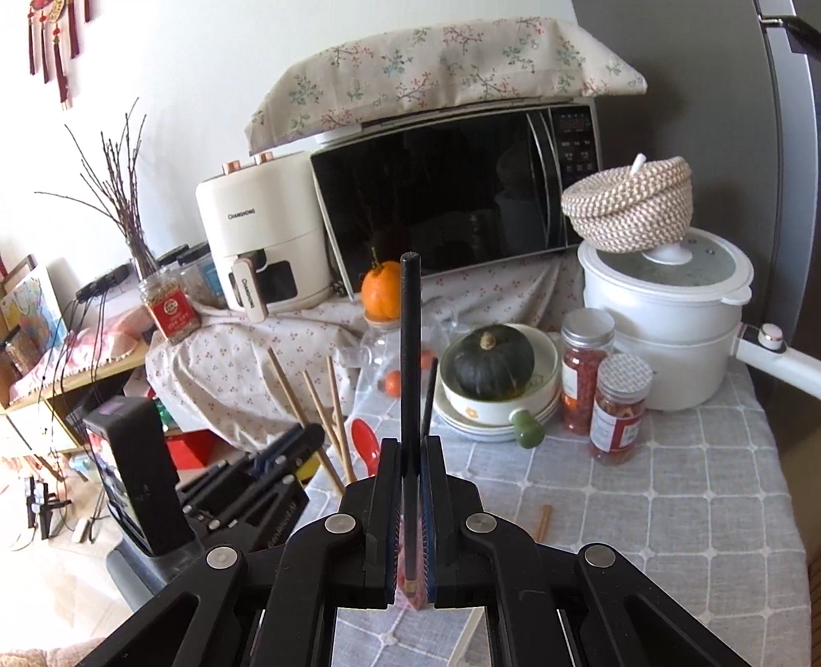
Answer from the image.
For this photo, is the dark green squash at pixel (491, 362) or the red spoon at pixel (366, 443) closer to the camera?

The red spoon.

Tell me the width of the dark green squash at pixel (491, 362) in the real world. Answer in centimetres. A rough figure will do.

Approximately 10 cm.

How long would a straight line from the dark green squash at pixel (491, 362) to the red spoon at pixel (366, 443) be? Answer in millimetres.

Approximately 184 mm.

